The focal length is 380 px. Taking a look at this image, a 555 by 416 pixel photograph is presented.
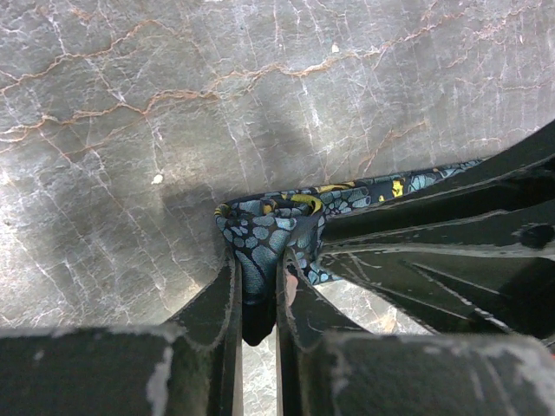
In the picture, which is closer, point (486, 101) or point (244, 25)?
point (244, 25)

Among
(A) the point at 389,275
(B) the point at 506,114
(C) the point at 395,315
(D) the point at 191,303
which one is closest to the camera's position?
(D) the point at 191,303

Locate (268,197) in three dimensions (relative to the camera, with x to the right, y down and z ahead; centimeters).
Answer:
(-0.4, -0.4, 14.6)

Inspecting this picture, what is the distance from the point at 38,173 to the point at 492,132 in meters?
0.270

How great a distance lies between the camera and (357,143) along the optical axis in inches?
7.81

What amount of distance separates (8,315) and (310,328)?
11.3 cm

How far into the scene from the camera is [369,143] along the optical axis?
0.666 feet

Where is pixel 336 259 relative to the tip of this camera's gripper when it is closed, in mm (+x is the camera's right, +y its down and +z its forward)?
(31, 2, 4)

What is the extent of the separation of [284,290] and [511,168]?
0.304ft

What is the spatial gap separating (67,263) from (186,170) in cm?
5.6

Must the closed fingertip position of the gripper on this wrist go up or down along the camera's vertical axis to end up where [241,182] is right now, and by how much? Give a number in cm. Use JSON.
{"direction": "up", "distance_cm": 3.0}

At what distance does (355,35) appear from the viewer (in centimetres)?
18.8

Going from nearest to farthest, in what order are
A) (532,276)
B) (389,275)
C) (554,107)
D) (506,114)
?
(532,276) < (389,275) < (506,114) < (554,107)

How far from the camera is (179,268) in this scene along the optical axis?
0.511ft

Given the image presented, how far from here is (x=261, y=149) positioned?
169mm

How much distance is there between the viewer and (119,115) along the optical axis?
136 mm

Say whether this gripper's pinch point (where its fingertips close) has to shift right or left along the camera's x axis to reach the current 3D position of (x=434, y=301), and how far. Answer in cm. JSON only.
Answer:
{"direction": "right", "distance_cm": 6.9}

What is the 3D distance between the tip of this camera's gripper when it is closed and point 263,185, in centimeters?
3.7

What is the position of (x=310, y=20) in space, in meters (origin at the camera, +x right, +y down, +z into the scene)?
(0.015, -0.087, 0.173)

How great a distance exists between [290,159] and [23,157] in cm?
10.6

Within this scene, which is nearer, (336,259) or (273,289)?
(273,289)

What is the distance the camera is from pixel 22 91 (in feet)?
0.391

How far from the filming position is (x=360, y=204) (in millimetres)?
187

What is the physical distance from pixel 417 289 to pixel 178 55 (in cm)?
13.1

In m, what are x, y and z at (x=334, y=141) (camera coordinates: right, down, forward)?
(0.028, -0.033, 0.190)

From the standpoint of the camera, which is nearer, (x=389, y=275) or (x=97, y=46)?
(x=97, y=46)

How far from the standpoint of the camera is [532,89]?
281 mm
